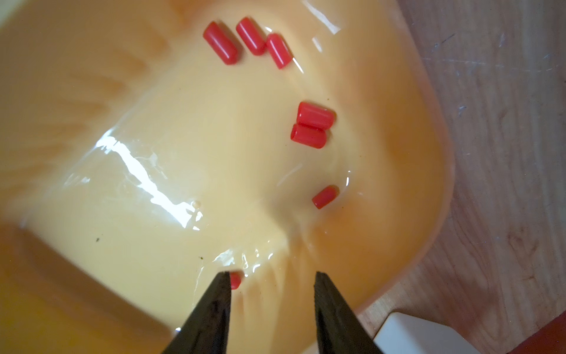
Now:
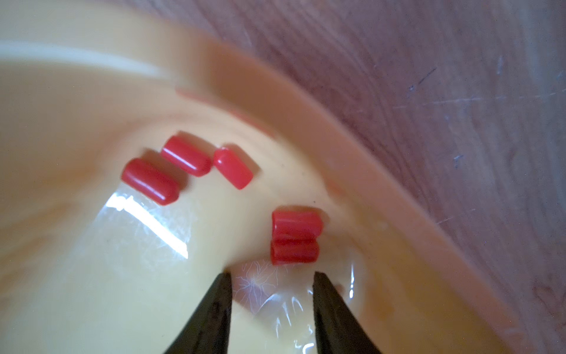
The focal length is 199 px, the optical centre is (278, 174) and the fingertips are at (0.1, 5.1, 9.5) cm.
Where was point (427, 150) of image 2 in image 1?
[440, 96]
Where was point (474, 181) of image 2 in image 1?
[471, 130]
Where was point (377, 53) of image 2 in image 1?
[415, 14]
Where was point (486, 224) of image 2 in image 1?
[477, 169]
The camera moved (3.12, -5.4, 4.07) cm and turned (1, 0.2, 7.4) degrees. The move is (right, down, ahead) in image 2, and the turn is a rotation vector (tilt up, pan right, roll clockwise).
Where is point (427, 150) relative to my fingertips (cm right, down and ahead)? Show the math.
In image 1: (440, 96)
Lens distortion: small, but non-square pixels can throw off triangulation
Depth by eye ~ 10.8 cm
Right of the camera = (x - centre x) * depth / focal length = (427 - 278) * 10.8 / 199 = 8.1 cm
Down from the camera = (y - centre y) * depth / focal length = (150 - 174) * 10.8 / 199 = -1.3 cm
Offset = (right, down, depth) - fingertips = (8.1, -1.3, 10.8) - (0.1, 5.1, 9.5) = (8.0, -6.4, 1.3) cm
Between the fingers? no
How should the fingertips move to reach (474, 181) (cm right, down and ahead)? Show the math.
In image 1: (471, 130)
Lens distortion: small
Without the rotation = (471, 130) rotated by (-1, -0.2, -7.4) degrees = (462, 110)
Shift in y = 110 - 181 = -71 px
Pixels from centre = 110 - 174 = -64 px
Depth = (focal length * move down - pixels from centre * move ahead) / shift = (199 * (-5.4) - (-64) * 4.07) / (-71) = (-1074.6 - (-260.48)) / (-71) = -814.12 / (-71) = 11.5 cm
Right of the camera = (x - centre x) * depth / focal length = (474 - 278) * 11.5 / 199 = 11.3 cm
Down from the camera = (y - centre y) * depth / focal length = (181 - 174) * 11.5 / 199 = 0.4 cm
Offset = (right, down, depth) - fingertips = (11.3, 0.4, 11.5) - (0.1, 5.1, 9.5) = (11.2, -4.7, 2.0) cm
Between the fingers? no
